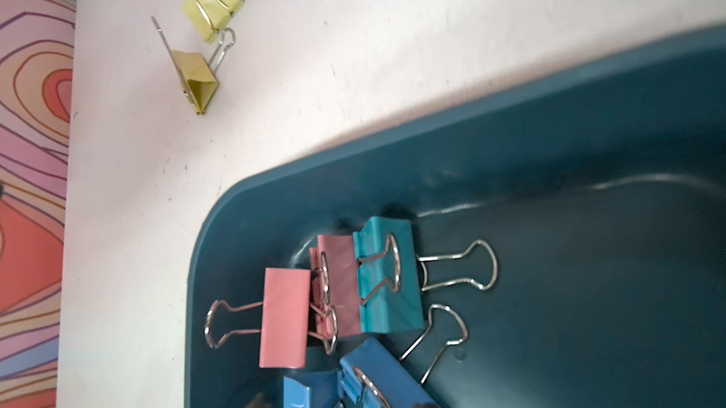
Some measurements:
Q1. width of the blue clip @ (389, 288), in centimetres? A rough figure will do.
A1. 3 centimeters

